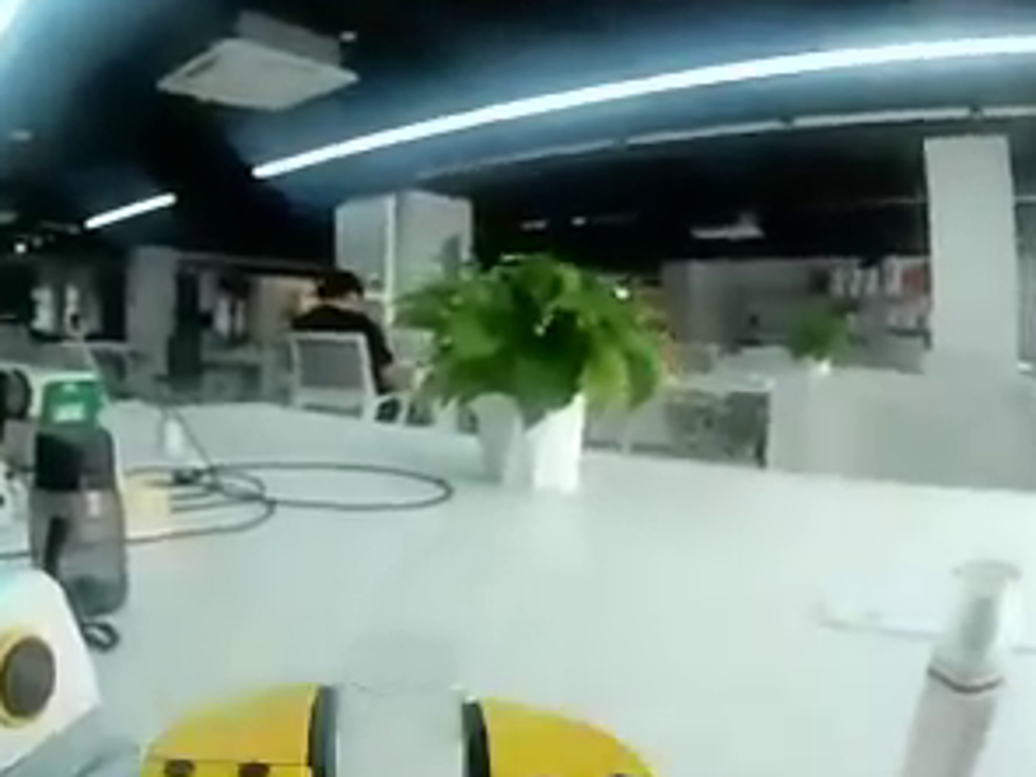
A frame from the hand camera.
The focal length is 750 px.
Sliding the bottle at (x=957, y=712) over to the plant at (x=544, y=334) would move it in the image in this vertical direction: up.
Along the camera's depth axis, the bottle relative to the plant is closer.
To reach the plant, the bottle would have to move horizontally in the image, toward the left.
